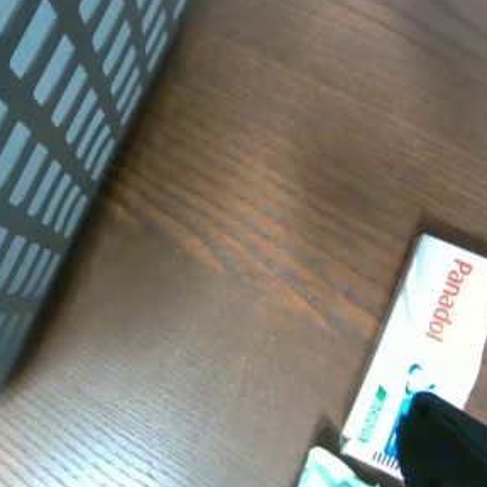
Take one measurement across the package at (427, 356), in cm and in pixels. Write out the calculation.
Real size ~ 12.6 cm
Edges: (384, 470), (468, 252)
Size in pixels = sqrt((468 - 384)**2 + (470 - 252)**2) = 234 px
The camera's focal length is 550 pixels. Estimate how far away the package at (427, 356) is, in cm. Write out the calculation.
Distance from the camera = focal length * real size / size in pixels = 550 * 12.6 / 234 = 29.6 cm
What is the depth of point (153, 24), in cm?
31.6
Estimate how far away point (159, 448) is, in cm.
32.6
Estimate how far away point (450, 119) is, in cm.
34.5
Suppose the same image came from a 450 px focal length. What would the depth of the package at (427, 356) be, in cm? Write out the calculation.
Distance from the camera = focal length * real size / size in pixels = 450 * 12.6 / 234 = 24.2 cm
